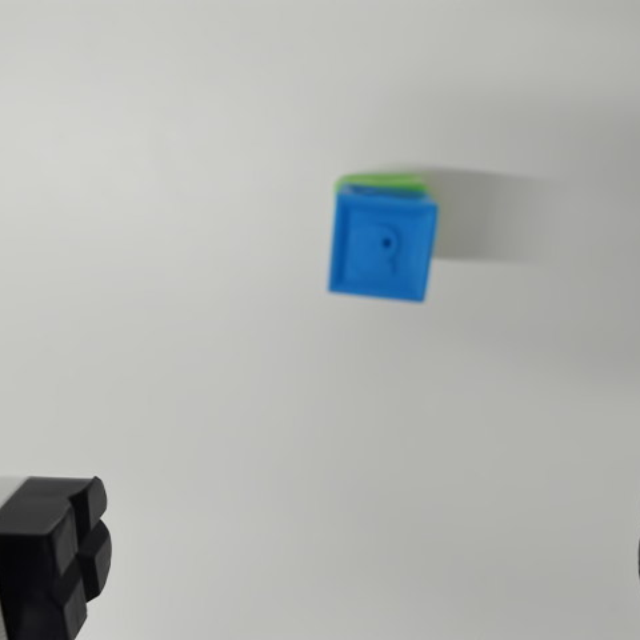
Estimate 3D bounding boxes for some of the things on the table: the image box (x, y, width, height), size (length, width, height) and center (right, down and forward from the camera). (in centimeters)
- blue and green block: [329, 173, 108, 128], [6.1, 5.5, 10.3], [3.8, -5.6, 40.3] cm

